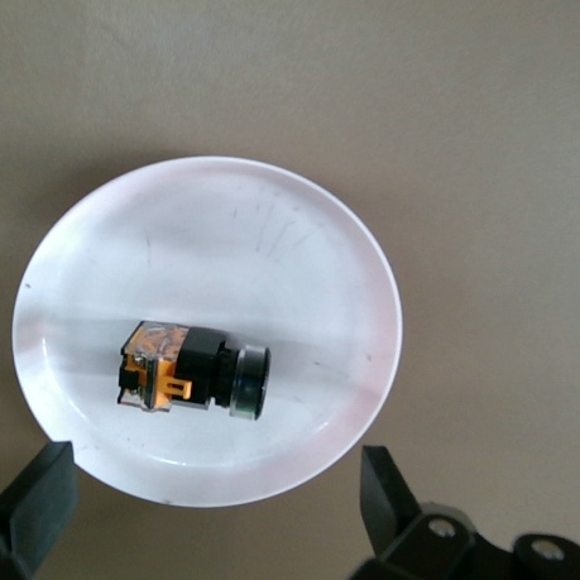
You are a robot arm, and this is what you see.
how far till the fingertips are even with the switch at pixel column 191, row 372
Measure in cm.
5.6 cm
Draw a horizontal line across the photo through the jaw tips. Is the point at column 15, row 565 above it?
no
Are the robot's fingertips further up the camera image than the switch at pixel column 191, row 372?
no
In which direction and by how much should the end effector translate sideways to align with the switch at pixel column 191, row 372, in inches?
0.7 in to the left
